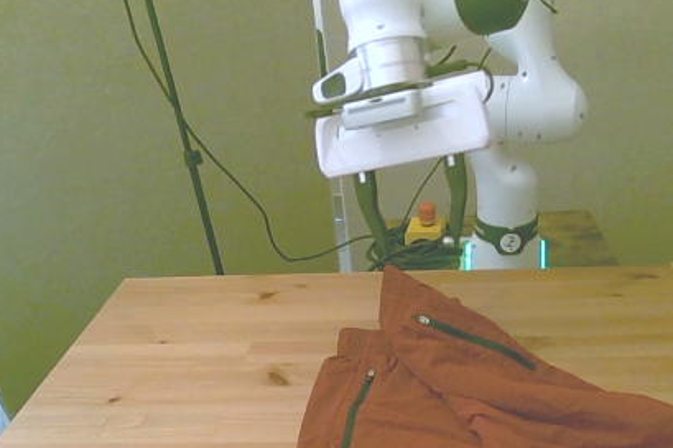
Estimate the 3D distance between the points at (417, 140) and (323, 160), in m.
0.116
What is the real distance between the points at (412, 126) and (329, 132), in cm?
9.9
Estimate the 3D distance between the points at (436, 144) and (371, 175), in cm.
8.9
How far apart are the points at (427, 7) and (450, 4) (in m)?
0.029
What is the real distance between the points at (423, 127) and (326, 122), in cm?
11.5
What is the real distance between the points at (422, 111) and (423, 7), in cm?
12.2
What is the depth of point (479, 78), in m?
0.688
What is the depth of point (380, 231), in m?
0.763
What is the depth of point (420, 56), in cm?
69.3
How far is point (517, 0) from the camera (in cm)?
69.8
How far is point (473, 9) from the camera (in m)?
0.692
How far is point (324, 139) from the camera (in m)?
0.741
